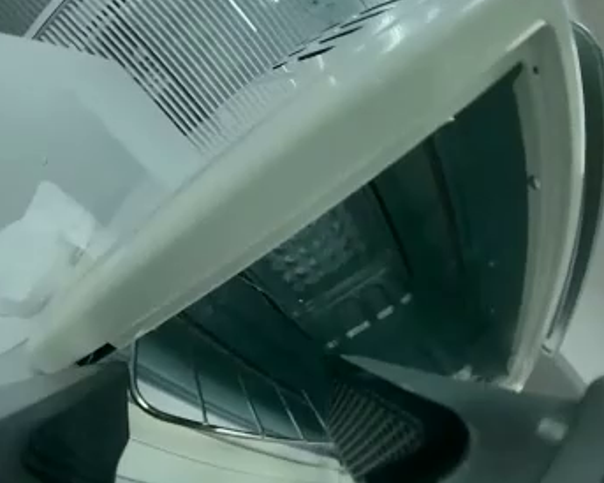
Operator: point <206, 180> further from lens than point <136, 113>
Robot: no
Operator: point <6, 235> further from lens than point <30, 191>
Robot: no
Operator: point <208, 7> further from lens than point <368, 159>
Robot: yes
Operator: What is the distance between the camera and point <173, 120>? In millimetres, please.
Robot: 702 mm
Operator: What's the 3D distance point <6, 235> to point <206, 180>? In millimetres, please.
Robot: 142 mm
